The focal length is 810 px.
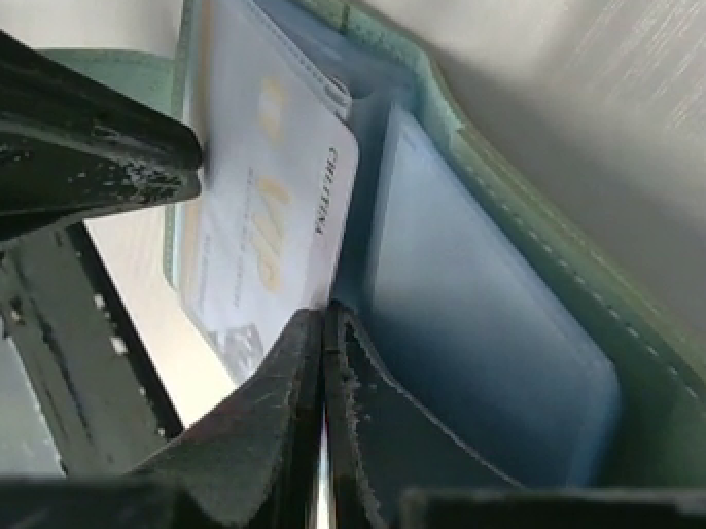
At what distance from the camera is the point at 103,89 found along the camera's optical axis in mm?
165

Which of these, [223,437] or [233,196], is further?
[233,196]

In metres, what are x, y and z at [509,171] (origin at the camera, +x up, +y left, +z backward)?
(0.013, -0.022, -0.114)

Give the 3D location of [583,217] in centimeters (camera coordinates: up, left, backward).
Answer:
(0.7, -3.2, -11.3)

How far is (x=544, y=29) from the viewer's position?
4.34 inches

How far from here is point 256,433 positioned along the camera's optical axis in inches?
3.52

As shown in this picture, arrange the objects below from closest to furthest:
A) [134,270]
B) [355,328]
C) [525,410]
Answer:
1. [525,410]
2. [355,328]
3. [134,270]

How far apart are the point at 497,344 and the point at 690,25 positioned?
0.048 metres

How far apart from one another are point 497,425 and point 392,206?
0.037m

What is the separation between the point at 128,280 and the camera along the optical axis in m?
0.268

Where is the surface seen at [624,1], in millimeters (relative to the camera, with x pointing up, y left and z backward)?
(33, -34, -99)

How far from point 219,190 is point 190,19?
0.143ft

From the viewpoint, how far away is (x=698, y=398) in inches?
3.84

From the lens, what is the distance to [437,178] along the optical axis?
11.7cm

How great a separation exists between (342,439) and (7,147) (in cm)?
10.6

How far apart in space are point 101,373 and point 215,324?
126 mm

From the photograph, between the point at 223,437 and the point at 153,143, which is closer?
the point at 223,437

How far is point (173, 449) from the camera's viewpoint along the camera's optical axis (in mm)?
86

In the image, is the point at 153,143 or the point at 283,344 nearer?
the point at 283,344

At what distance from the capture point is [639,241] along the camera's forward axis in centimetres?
10.7

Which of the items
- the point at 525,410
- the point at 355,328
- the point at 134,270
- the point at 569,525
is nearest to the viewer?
the point at 569,525

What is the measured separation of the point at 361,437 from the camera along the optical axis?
3.49 inches

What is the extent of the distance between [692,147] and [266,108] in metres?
0.078
